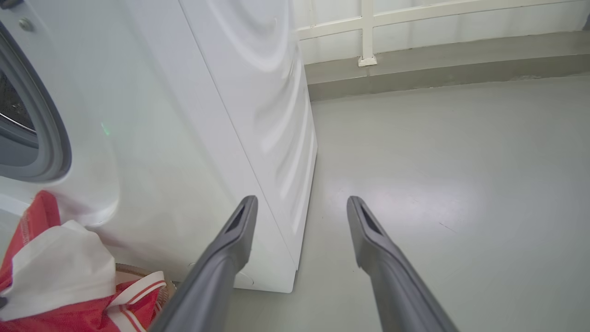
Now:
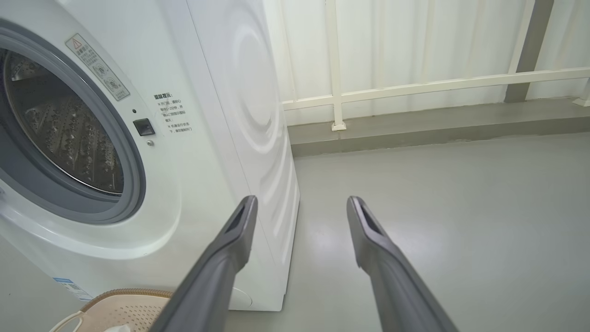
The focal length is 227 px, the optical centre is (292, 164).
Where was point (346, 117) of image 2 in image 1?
[377, 50]
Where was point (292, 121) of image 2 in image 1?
[309, 57]
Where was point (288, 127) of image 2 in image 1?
[305, 64]
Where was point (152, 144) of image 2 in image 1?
[29, 27]
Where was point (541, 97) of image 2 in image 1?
out of view
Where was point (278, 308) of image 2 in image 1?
[288, 289]
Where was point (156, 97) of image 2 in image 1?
out of view
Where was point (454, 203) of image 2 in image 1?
[524, 157]
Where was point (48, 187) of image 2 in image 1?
out of view
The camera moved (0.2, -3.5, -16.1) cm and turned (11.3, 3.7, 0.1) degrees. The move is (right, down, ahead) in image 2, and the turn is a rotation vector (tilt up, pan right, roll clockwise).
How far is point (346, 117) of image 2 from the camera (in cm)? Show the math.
In image 1: (377, 50)
Lens distortion: small
With the camera's turn undone = (377, 50) rotated by (-11.3, -3.7, -0.1) degrees = (355, 103)
Parallax in y = 103 - 117 = -14 px
Pixels from centre = 103 - 164 = -61 px
Depth = (focal length * move down - pixels from centre * move ahead) / parallax = (227 * (-3.5) - (-61) * (-16.1)) / (-14) = (-794.5 - 982.1) / (-14) = -1776.6 / (-14) = 126.9 cm
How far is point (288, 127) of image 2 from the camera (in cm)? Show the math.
In image 1: (305, 64)
Lens distortion: small
With the camera's turn undone = (305, 64) rotated by (-11.3, -3.7, -0.1) degrees = (290, 114)
Parallax in y = 114 - 127 = -13 px
Pixels from centre = 114 - 164 = -50 px
Depth = (focal length * move down - pixels from centre * move ahead) / parallax = (227 * (-3.5) - (-50) * (-16.1)) / (-13) = (-794.5 - 805) / (-13) = -1599.5 / (-13) = 123.0 cm
